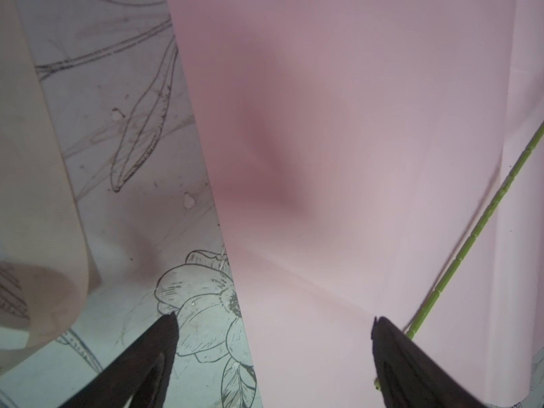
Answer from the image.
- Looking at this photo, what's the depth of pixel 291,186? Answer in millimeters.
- 131 mm.
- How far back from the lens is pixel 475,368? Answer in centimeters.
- 25.8 cm.
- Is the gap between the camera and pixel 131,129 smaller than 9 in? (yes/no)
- Yes.
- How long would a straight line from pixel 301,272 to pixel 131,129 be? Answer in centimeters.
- 11.5 cm.
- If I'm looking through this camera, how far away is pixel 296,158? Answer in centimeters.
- 12.9 cm.
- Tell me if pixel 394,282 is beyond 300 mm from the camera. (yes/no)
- No.
